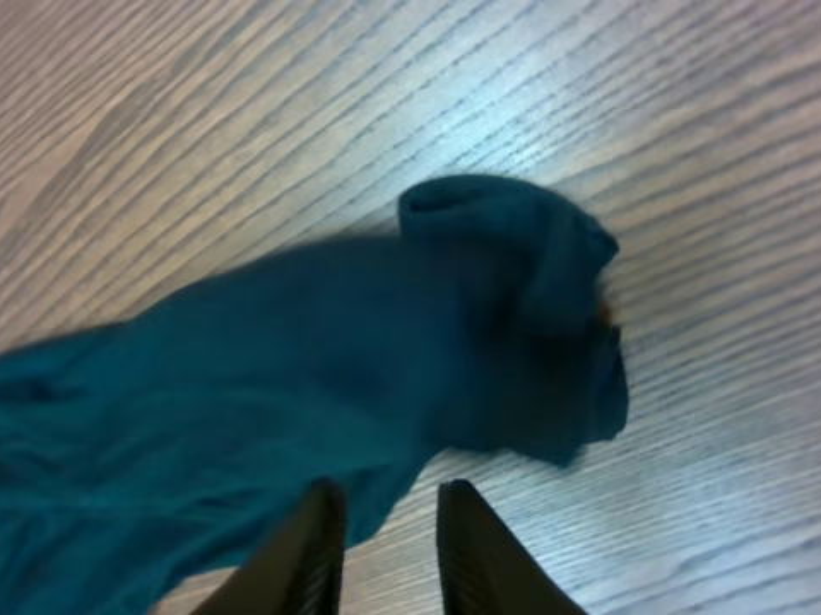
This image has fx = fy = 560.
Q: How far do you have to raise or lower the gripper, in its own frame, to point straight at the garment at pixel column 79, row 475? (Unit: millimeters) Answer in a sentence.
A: Shift 132 millimeters down.
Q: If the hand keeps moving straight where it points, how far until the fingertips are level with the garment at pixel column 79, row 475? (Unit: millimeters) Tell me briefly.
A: Roughly 154 millimeters ahead of the tips.
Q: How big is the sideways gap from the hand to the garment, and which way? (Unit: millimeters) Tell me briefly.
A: Should be 164 millimeters left.
